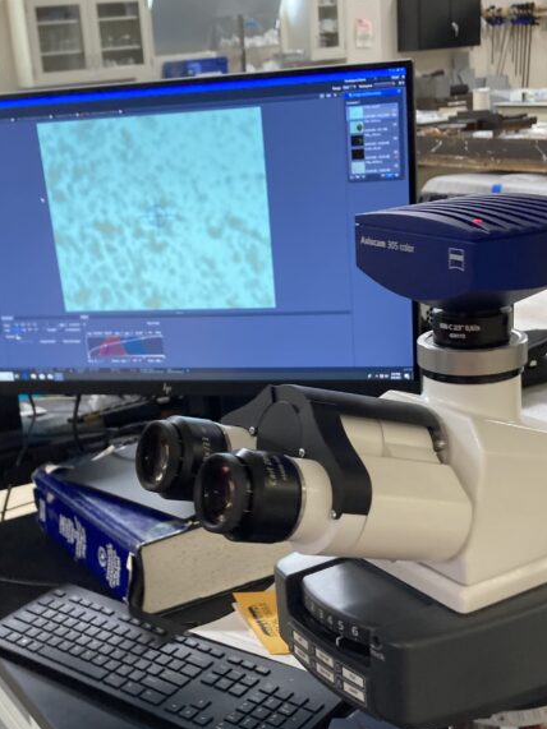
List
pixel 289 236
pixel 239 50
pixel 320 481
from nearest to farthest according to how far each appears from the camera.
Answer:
pixel 320 481 < pixel 289 236 < pixel 239 50

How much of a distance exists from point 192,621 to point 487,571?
60cm

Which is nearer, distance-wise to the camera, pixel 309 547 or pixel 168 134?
pixel 309 547

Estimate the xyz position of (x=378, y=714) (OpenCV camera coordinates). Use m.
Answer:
(0.05, 0.18, 0.50)

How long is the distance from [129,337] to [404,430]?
76cm

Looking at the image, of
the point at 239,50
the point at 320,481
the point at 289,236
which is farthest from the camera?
the point at 239,50

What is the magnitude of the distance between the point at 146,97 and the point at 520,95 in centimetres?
383

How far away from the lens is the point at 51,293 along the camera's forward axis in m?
1.26

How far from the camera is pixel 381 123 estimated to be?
3.53 ft

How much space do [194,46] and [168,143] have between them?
5995mm

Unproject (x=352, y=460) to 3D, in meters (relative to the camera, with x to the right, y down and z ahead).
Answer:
(0.04, 0.05, 0.49)

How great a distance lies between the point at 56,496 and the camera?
1221mm

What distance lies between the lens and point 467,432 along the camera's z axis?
0.52 m

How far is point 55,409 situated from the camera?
1676mm

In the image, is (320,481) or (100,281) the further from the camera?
(100,281)

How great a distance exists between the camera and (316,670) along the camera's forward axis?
0.55 metres

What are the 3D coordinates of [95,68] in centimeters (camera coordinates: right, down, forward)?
(-110, -182, 627)

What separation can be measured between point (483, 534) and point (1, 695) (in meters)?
0.73

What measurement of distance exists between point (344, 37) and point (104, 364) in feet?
21.1

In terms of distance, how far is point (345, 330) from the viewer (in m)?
1.14

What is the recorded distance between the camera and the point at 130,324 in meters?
1.23

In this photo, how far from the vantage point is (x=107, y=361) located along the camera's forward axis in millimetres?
1261

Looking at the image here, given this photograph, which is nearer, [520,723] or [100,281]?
[520,723]
